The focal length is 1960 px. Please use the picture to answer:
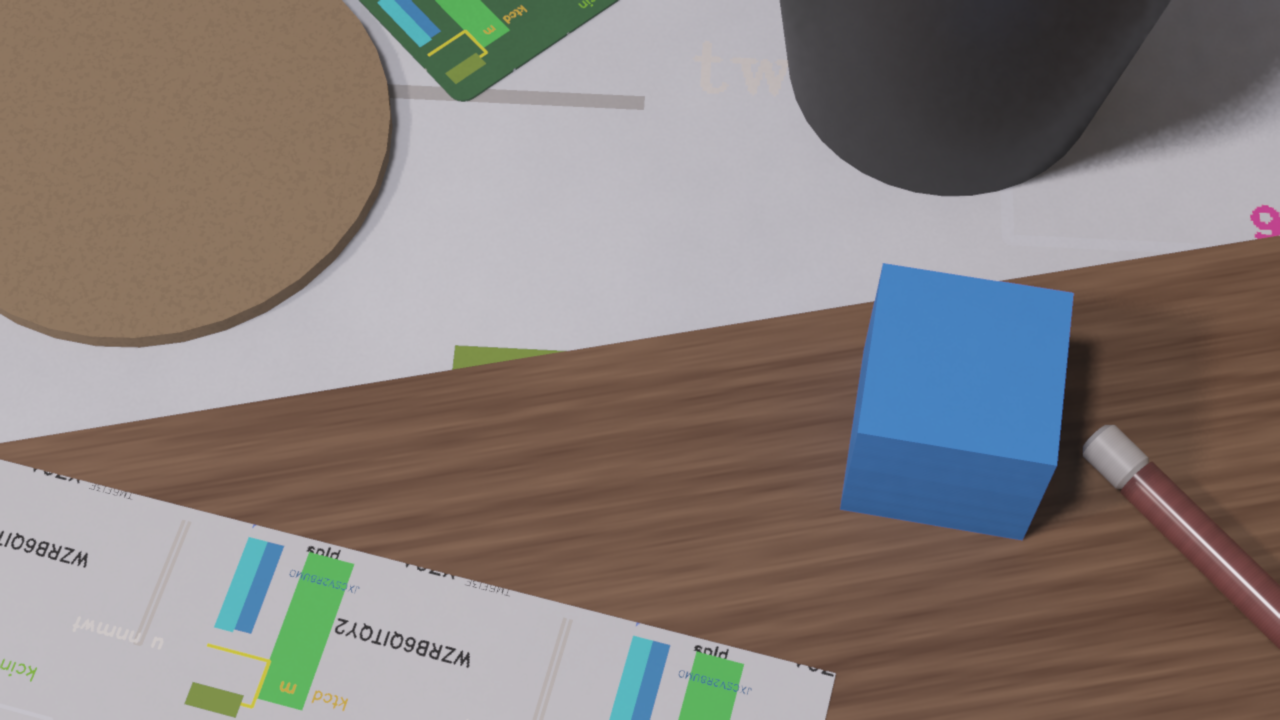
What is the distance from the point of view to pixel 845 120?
0.370 meters

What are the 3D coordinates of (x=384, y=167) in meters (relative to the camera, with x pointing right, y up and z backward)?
(-0.050, 0.038, -0.384)

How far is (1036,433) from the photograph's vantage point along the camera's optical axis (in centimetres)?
32.3

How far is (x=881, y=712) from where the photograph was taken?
1.099 ft

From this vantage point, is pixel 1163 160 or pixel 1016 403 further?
pixel 1163 160

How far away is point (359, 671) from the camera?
338 mm

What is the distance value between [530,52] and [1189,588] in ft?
0.543

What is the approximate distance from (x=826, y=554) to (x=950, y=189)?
79 millimetres

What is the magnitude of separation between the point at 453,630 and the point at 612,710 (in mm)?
31

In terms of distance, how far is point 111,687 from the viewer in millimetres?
337

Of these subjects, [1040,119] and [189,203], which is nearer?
[1040,119]

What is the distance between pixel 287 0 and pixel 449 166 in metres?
0.051

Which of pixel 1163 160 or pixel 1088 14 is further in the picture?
pixel 1163 160

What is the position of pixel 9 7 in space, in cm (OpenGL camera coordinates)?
(-12.8, 7.2, -39.9)

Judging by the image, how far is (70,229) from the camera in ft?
1.230

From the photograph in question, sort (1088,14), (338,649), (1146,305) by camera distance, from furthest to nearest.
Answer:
(1146,305) > (338,649) > (1088,14)

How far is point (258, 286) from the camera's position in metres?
0.369

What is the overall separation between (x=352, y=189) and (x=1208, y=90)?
17.2cm

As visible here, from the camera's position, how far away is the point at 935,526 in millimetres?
350

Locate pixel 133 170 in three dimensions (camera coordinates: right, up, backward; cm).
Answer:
(-9.8, 3.7, -38.1)

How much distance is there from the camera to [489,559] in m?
0.348

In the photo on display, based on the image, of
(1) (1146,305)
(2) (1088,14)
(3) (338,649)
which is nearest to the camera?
(2) (1088,14)

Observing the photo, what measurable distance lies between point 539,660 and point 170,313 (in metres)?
0.097
